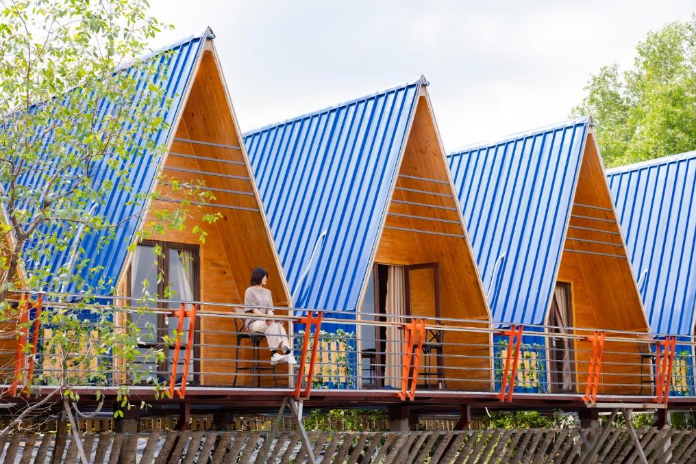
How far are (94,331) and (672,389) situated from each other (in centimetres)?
1308

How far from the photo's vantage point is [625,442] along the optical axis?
20.5 metres

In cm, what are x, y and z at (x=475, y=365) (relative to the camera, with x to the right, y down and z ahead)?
(207, 215, 1663)

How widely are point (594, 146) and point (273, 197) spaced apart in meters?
5.95

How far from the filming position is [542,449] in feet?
56.1

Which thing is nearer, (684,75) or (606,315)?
(606,315)

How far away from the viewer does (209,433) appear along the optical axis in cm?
1287

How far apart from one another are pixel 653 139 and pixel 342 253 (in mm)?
22511

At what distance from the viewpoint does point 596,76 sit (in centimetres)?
4710

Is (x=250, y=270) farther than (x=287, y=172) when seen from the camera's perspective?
No

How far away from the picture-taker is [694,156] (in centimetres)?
2229

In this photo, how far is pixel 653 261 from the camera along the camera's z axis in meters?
21.7

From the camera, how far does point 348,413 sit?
28233mm

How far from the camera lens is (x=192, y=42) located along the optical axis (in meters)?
15.1

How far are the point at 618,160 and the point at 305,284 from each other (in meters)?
25.0

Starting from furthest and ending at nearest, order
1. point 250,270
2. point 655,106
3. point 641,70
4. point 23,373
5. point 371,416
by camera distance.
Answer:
point 641,70
point 655,106
point 371,416
point 250,270
point 23,373

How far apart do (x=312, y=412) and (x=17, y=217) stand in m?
18.0

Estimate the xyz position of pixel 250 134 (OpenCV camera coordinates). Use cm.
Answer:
(-202, -202, 2130)

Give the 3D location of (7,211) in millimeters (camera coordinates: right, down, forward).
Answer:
(-3800, -233, 11466)

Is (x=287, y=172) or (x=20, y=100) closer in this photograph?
(x=20, y=100)

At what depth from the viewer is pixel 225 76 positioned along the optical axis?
14.5 m

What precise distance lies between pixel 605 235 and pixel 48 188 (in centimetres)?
1229

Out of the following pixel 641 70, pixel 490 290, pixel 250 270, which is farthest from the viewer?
pixel 641 70
